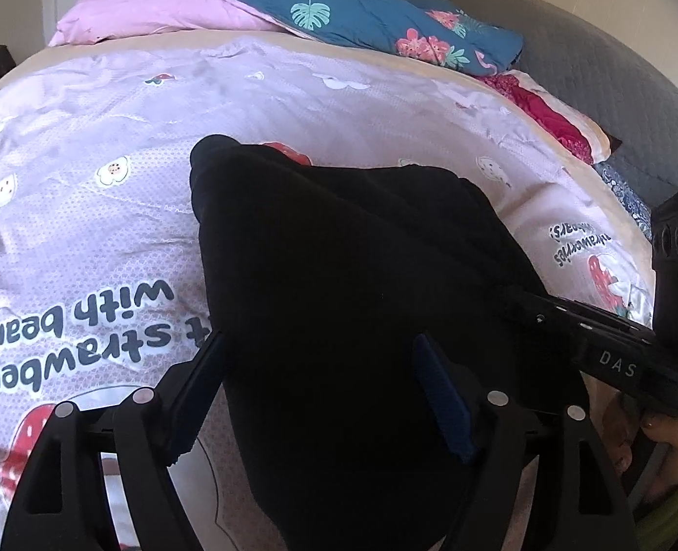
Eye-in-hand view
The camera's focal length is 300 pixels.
(1) What depth would a depth sensor at the camera report for the red cloth located at (550, 117)?
A. 174 centimetres
B. 74 centimetres
C. 114 centimetres
Solution: B
(2) Quick one: depth of the pink strawberry-print bedspread located at (76, 224)?
A. 16 centimetres
B. 8 centimetres
Solution: A
(3) Estimate the camera's range to the blue floral quilt located at (369, 19).
A. 21 centimetres
B. 37 centimetres
C. 62 centimetres
D. 13 centimetres
Solution: C
(4) Could you work out the distance between the pink strawberry-print bedspread located at (76, 224) and the blue floral quilt located at (369, 19)?
A. 54 centimetres
B. 88 centimetres
Solution: B
